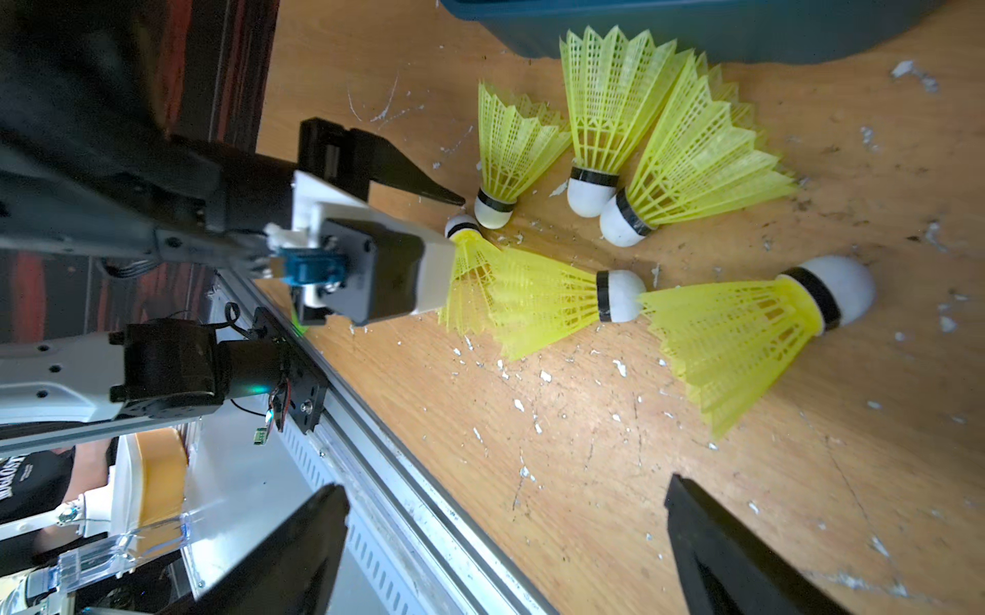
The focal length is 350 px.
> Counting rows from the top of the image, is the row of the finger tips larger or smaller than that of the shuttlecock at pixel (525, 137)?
larger
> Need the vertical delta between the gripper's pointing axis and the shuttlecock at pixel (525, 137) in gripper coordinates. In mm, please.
up by 80 millimeters
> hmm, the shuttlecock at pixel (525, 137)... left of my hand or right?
right
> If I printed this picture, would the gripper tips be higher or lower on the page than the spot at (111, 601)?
higher
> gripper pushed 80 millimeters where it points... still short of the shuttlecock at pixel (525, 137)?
yes
